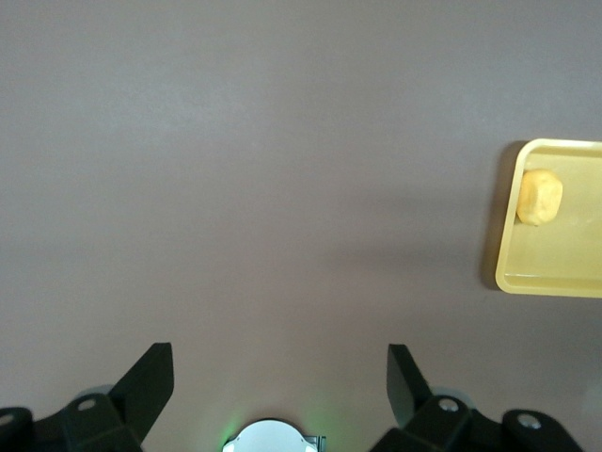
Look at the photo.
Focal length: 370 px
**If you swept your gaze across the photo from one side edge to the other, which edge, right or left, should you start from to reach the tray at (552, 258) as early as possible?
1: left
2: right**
2

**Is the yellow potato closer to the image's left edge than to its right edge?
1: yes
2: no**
2

